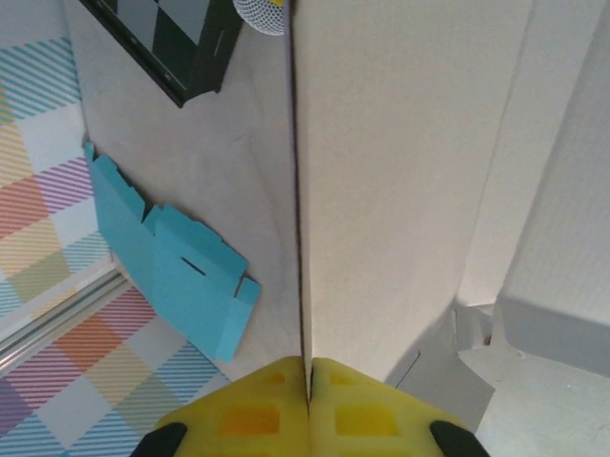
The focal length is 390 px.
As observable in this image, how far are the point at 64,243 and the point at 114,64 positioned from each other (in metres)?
0.37

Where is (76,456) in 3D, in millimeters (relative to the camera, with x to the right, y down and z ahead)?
(-377, 376, 636)

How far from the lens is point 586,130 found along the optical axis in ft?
0.56

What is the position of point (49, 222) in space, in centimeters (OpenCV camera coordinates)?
(-39.3, -0.8, 59.6)

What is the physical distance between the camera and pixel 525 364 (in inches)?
11.26

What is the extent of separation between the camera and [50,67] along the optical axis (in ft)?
1.46

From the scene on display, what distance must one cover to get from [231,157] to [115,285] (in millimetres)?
579

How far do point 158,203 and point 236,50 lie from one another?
0.28 metres

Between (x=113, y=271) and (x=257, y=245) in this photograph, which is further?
(x=113, y=271)

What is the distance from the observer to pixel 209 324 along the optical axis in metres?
0.56

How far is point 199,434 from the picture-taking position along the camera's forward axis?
0.198ft

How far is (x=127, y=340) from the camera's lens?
76.8 cm

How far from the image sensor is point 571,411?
0.28m

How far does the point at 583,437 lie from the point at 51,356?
31.49 inches

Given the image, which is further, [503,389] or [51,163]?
[51,163]

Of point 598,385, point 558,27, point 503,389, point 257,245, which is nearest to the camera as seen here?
point 558,27

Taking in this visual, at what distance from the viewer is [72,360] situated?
2.359ft

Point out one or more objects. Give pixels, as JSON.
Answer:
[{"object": "upright panel", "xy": [406, 170]}]
